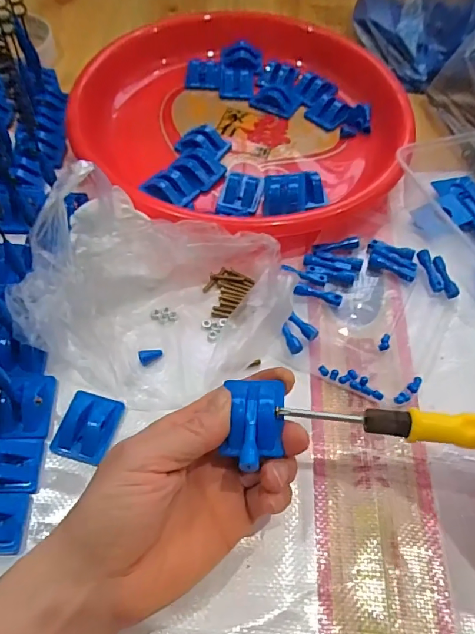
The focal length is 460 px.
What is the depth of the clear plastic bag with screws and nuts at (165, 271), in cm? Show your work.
Opposite edges: (31, 232), (277, 334)
True span ≈ 18.0 cm
Span in pixels = √((277 − 31)² + (334 − 232)²) = 266 px
Depth = focal length × true span / span in pixels = 460 × 18.0 / 266 = 31.1 cm
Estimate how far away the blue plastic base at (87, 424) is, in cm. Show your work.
Opposite edges: (103, 396), (74, 460)
True span ≈ 4.5 cm
Span in pixels = √((103 − 74)² + (460 − 396)²) = 70 px
Depth = focal length × true span / span in pixels = 460 × 4.5 / 70 = 29.6 cm
